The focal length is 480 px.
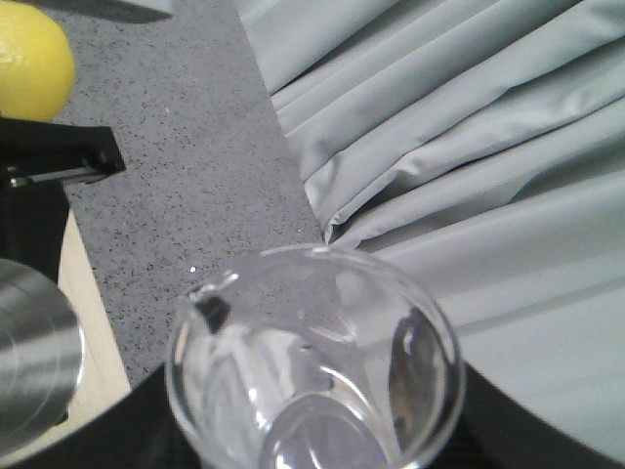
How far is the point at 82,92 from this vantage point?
35.6 cm

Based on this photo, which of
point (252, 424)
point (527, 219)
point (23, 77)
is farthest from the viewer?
point (527, 219)

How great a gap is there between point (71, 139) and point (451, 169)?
16.20 inches

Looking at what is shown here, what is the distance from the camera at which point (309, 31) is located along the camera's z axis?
1.894ft

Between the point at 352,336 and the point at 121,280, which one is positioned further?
the point at 121,280

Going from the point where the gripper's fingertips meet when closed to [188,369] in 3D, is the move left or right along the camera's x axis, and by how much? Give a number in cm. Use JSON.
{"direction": "left", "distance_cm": 2.4}

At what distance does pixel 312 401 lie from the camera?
118 millimetres

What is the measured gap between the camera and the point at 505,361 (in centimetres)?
52.6

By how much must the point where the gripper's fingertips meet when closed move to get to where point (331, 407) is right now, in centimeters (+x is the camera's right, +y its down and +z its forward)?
(0.3, 1.3, 0.0)

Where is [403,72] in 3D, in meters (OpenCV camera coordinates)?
(0.094, -0.162, 0.514)

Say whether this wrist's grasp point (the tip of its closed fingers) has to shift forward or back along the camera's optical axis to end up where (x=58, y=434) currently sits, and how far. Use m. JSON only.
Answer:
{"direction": "forward", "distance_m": 0.122}

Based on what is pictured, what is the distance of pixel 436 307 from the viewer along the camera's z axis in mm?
156

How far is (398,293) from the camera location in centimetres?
12.3

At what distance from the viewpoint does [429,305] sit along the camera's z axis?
0.150 m

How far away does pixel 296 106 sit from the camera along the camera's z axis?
593 mm

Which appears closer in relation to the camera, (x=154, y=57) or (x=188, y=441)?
(x=188, y=441)

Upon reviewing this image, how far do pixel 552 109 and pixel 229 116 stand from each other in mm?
320

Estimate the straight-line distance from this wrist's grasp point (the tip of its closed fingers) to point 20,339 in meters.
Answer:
0.083

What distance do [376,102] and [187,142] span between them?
22.0 centimetres

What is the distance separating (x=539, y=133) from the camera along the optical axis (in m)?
0.460

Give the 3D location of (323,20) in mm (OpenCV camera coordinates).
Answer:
(9, -240, 567)

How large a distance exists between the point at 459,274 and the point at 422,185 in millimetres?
107

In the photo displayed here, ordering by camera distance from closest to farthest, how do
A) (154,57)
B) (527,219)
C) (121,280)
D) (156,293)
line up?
(121,280), (156,293), (154,57), (527,219)

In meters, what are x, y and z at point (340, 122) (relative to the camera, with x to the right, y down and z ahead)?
(0.029, -0.119, 0.562)

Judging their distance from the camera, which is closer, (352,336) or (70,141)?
(352,336)

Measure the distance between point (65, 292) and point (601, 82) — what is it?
0.463 meters

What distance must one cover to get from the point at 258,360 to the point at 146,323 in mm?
245
